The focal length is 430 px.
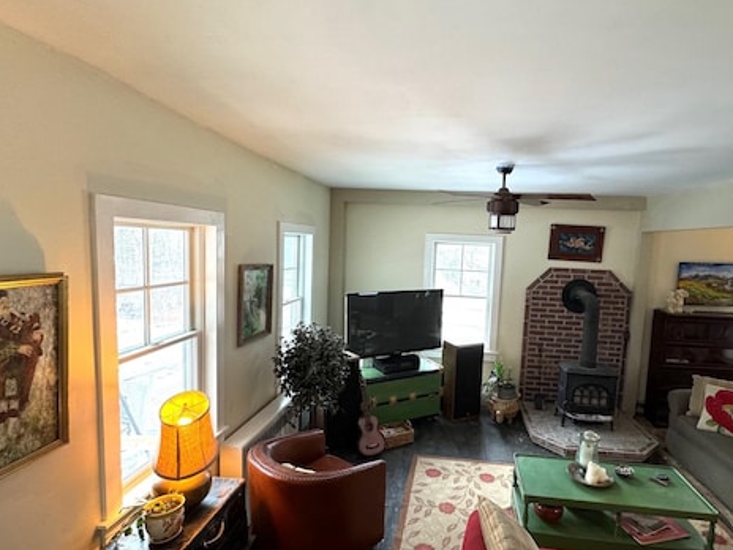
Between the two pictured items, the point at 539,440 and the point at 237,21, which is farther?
the point at 539,440

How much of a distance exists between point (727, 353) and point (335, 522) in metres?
4.66

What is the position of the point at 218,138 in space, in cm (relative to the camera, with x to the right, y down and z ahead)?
(-83, -79, 265)

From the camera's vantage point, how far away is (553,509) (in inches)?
98.9

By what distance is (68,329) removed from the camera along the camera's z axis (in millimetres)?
1668

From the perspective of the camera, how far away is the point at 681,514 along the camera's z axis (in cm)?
222

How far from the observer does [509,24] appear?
114cm

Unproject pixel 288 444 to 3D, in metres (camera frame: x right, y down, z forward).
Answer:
(-0.48, 1.08, 2.79)

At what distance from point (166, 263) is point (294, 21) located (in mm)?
1596

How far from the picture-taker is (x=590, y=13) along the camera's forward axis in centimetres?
105

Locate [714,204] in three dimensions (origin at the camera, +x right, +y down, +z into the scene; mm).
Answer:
(2922, -587, 3350)

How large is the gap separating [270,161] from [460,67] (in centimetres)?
218

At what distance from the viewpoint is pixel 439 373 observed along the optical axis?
451cm

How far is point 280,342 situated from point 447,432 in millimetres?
1992

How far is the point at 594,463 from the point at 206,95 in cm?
297

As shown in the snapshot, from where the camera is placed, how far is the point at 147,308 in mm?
2272

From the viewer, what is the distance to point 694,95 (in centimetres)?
153

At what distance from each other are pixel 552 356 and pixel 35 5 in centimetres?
506

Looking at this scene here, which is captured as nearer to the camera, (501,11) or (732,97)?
(501,11)

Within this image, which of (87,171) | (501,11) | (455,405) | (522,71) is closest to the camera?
(501,11)

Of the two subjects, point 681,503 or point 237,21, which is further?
point 681,503

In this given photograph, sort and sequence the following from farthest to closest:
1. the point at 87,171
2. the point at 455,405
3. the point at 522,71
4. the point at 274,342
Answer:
the point at 455,405
the point at 274,342
the point at 87,171
the point at 522,71

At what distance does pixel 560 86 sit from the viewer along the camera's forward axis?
154 centimetres
